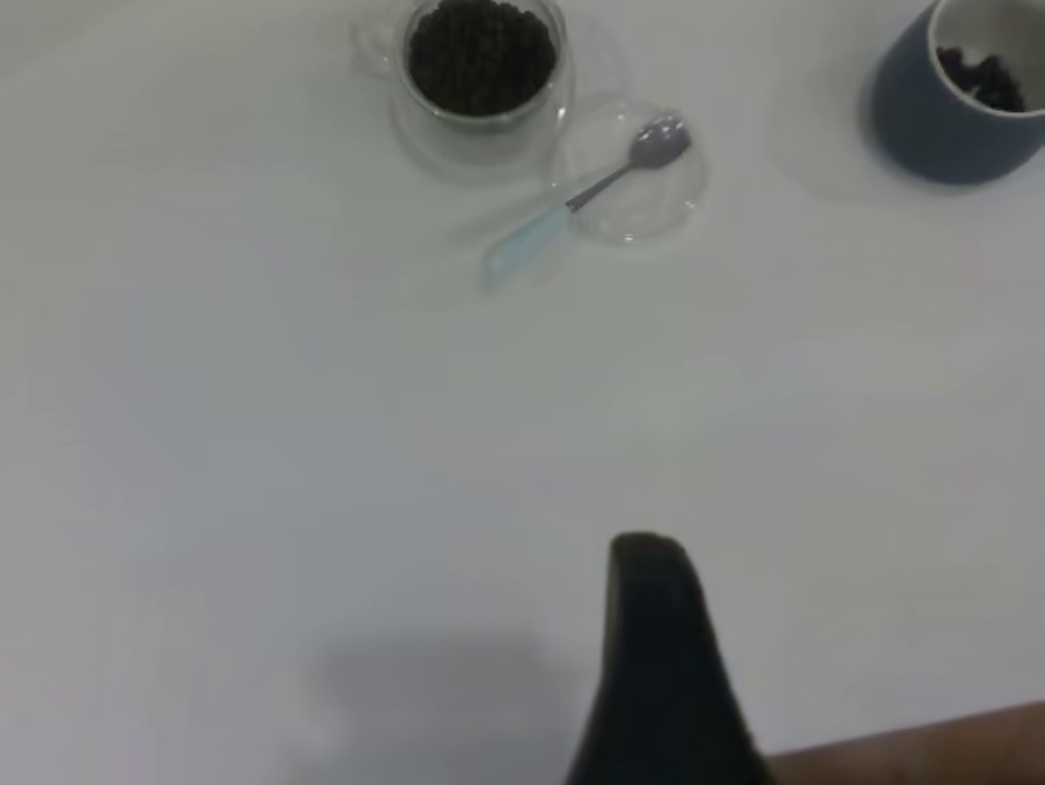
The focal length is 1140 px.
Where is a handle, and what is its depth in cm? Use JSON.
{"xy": [517, 250], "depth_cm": 63.2}
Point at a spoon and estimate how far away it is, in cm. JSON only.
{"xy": [660, 143], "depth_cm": 64.1}
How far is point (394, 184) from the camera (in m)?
0.645
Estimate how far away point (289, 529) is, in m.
0.602
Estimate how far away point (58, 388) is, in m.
0.626
